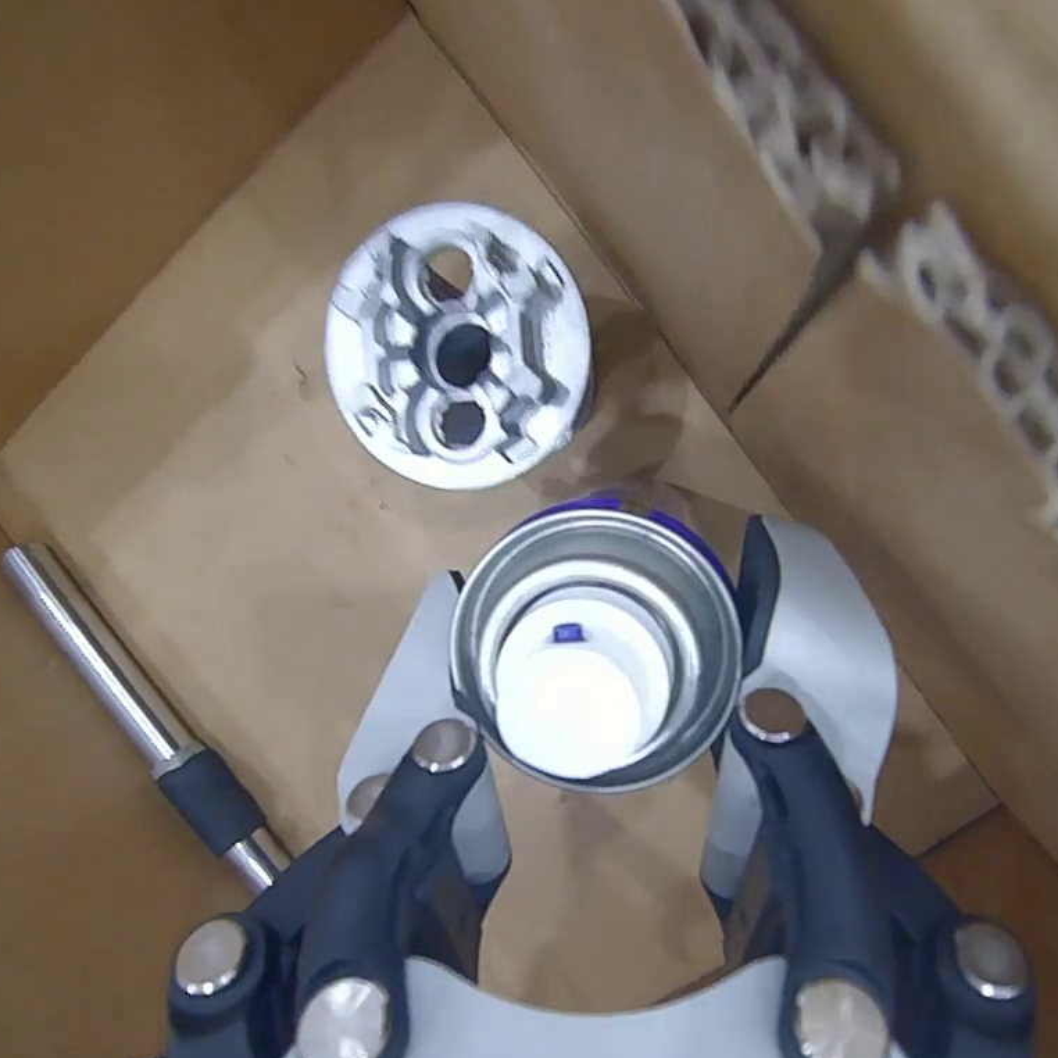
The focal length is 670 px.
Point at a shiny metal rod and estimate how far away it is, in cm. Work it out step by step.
Location: (43, 581)
Edges: (20, 546), (178, 761)
Size in the image = √((178 − 20)² + (761 − 546)²) = 267 px
Actual size ≈ 8.8 cm
Depth = focal length × actual size ÷ size in the image = 670 × 8.8 ÷ 267 = 22.1 cm
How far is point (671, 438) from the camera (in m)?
0.194
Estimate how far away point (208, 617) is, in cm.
22.0
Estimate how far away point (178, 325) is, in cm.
20.4
